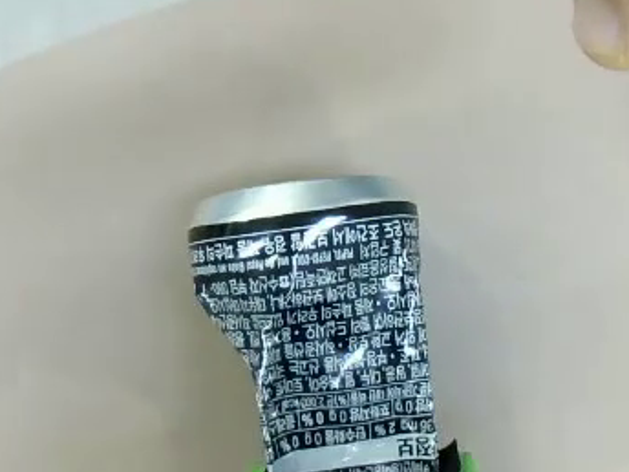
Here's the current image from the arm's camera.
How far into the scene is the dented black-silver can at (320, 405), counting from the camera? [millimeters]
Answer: Maybe 126 millimeters.
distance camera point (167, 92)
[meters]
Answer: It's roughly 0.169 meters from the lens.
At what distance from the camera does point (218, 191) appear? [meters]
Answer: 0.171 meters.
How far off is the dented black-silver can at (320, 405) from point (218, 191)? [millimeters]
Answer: approx 69 millimeters
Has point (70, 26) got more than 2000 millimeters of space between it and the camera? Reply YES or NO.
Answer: NO
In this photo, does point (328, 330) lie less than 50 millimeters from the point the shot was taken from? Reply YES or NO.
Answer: NO
